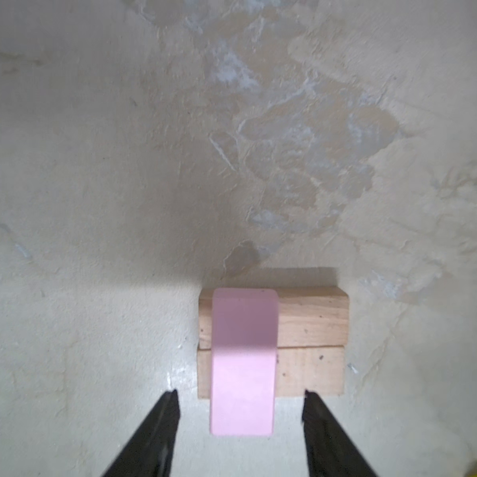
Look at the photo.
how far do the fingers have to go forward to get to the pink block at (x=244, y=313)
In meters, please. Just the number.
0.027
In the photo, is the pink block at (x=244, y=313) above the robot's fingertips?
yes
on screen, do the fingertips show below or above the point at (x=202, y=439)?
above
